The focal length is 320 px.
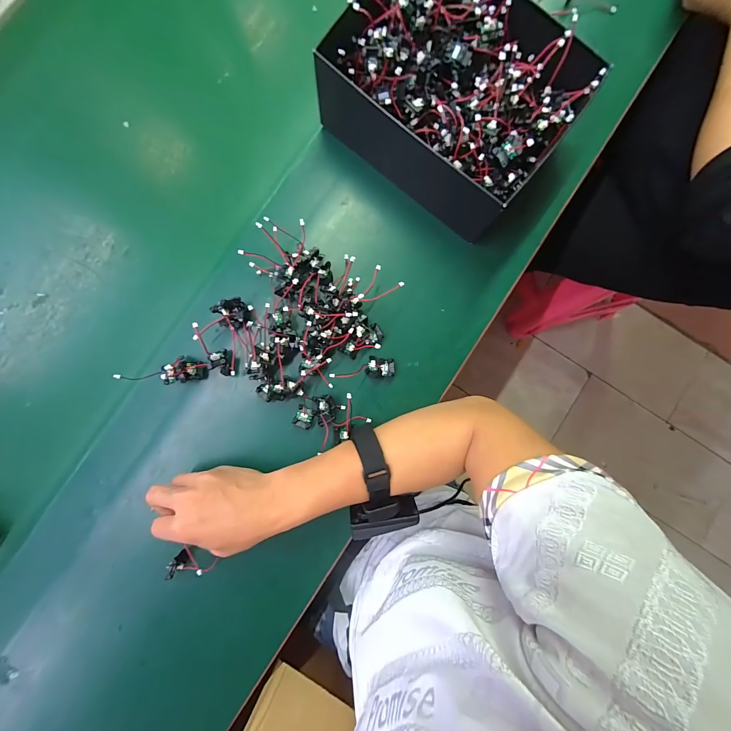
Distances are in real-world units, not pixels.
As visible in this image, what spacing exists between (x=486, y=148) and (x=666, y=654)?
0.408m

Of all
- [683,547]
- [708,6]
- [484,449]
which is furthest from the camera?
[683,547]

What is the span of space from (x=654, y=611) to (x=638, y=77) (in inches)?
22.30

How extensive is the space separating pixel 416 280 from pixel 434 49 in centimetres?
21.7

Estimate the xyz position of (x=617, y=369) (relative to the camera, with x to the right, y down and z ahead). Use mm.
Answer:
(961, 14, 1231)

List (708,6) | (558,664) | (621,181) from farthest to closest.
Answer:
(621,181) → (708,6) → (558,664)

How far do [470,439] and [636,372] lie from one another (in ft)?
4.188

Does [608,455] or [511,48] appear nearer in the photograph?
[511,48]

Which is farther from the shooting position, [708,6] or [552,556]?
[708,6]

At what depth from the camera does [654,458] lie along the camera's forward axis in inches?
42.84

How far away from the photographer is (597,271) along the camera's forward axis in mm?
644

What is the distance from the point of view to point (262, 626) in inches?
16.29

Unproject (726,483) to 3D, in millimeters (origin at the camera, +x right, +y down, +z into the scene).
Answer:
(1187, 388, 1063)

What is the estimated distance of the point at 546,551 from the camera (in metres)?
0.197

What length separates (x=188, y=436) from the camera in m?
0.373

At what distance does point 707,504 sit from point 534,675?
1.420 meters

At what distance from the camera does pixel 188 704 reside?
41.1 cm

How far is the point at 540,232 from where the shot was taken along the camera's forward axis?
15.53 inches

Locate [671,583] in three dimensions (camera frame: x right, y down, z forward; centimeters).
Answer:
(14.8, 10.5, 15.6)

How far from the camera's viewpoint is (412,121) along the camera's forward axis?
0.325 m

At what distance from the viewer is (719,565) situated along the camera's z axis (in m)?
1.066

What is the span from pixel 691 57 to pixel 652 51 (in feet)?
0.335

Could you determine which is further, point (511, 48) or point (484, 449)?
point (511, 48)
